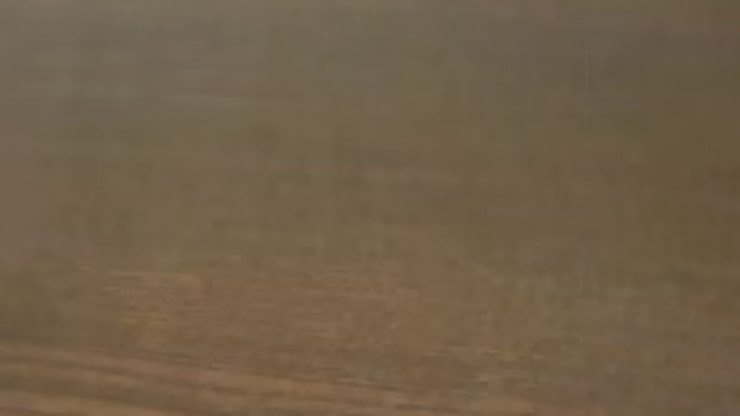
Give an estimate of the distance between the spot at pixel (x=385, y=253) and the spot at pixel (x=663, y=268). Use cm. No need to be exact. 10 centimetres
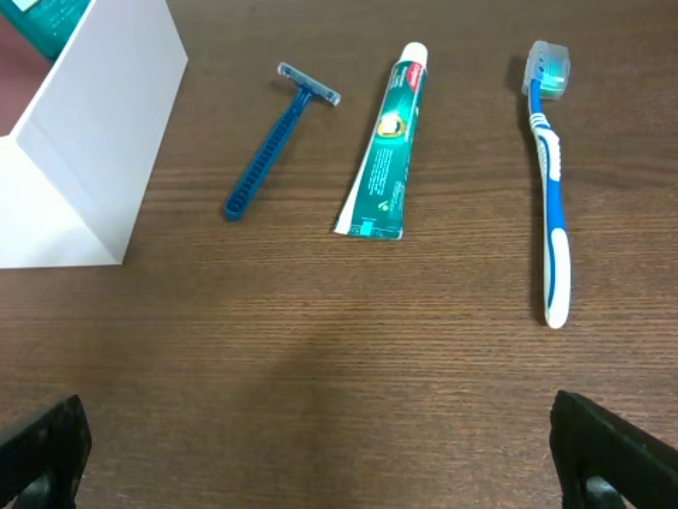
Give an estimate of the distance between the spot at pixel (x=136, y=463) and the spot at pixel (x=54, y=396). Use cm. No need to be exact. 6 centimetres
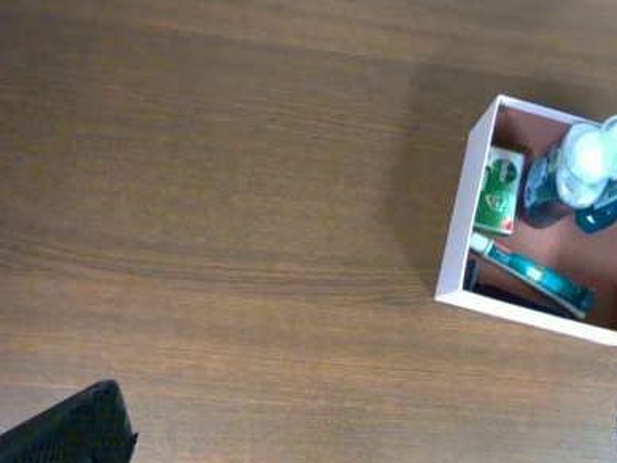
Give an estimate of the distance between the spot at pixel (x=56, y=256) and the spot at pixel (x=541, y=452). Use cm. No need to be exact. 51 centimetres
